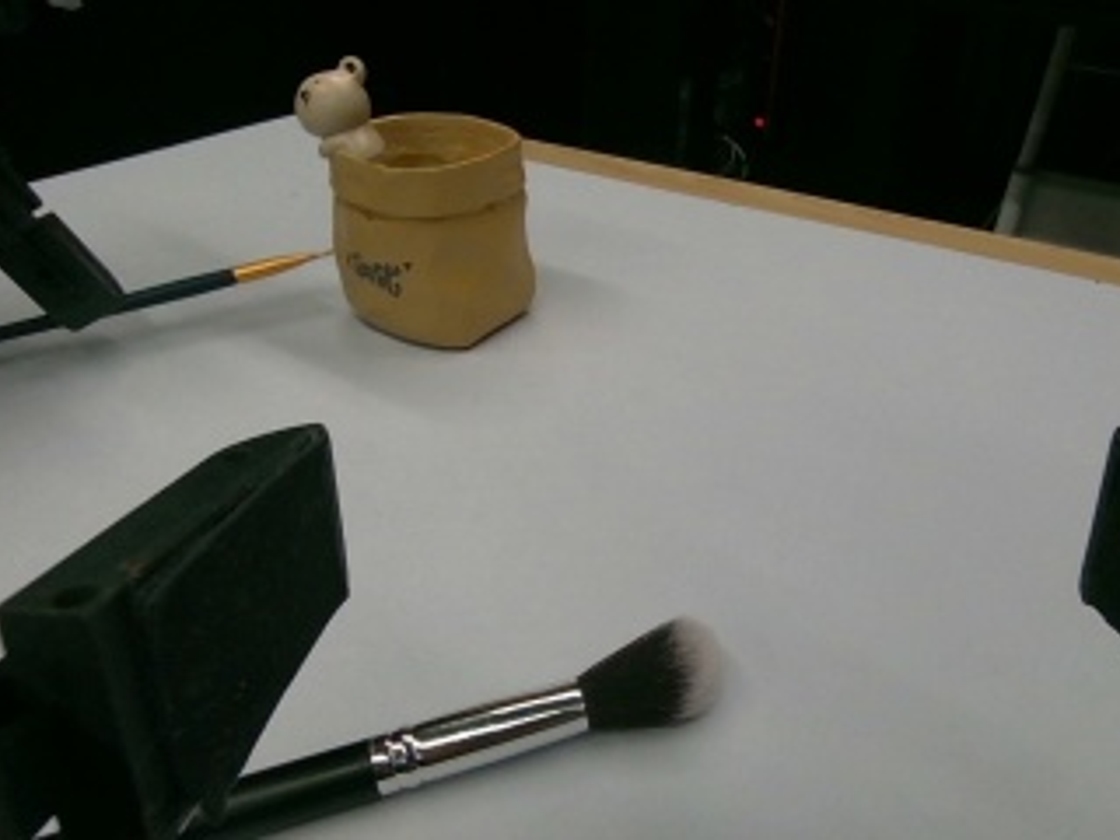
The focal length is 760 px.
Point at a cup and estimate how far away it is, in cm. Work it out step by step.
Pixel: (428, 225)
Edges: (333, 241), (521, 222)
Size in pixels = √((521 − 333)² + (241 − 222)²) = 189 px
Physical size ≈ 7.7 cm
Distance from the camera = focal length × physical size ÷ size in pixels = 760 × 7.7 ÷ 189 = 31.0 cm
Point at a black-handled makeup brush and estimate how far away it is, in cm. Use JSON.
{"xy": [498, 726], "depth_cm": 16.3}
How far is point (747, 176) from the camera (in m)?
2.001
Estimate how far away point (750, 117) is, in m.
1.994
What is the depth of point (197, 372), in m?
0.301
